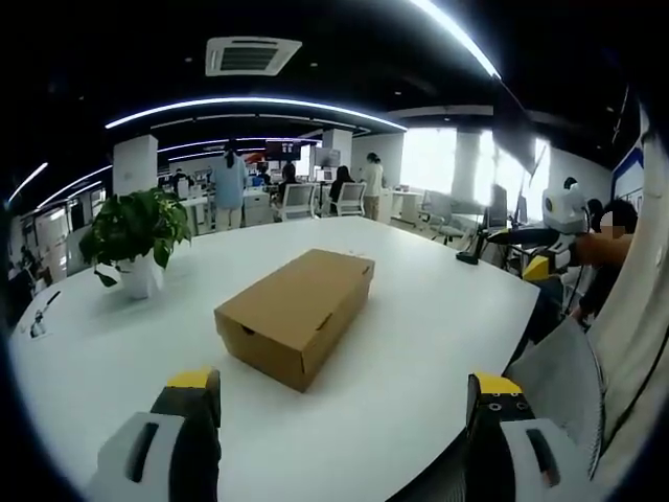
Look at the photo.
distance camera to the white table near [418, 324] ... 0.424 metres
the spot at pixel [171, 284] camera range ... 0.497 metres
camera proximity the brown cardboard shoe box near [297, 310] vs the spot at pixel [450, 116] ... the brown cardboard shoe box near [297, 310]
true distance the brown cardboard shoe box near [297, 310] to the white table near [418, 324] ... 0.256 metres
far object the spot at pixel [231, 237] vs the spot at pixel [464, 400] ... the spot at pixel [231, 237]
farther one between the spot at pixel [505, 377] and the spot at pixel [405, 112] ... the spot at pixel [405, 112]
depth reading for the spot at pixel [343, 197] ... 3.049 metres
